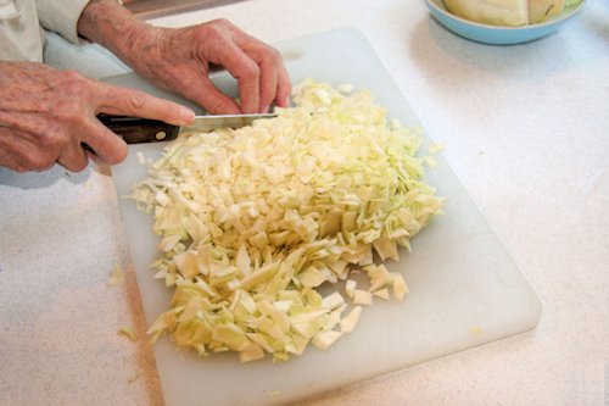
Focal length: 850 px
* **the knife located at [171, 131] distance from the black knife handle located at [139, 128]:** 3.6 centimetres.
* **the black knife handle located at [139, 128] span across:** 2.5 centimetres.
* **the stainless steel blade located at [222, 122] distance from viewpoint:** 89.5 centimetres.
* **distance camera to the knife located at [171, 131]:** 86.3 centimetres.
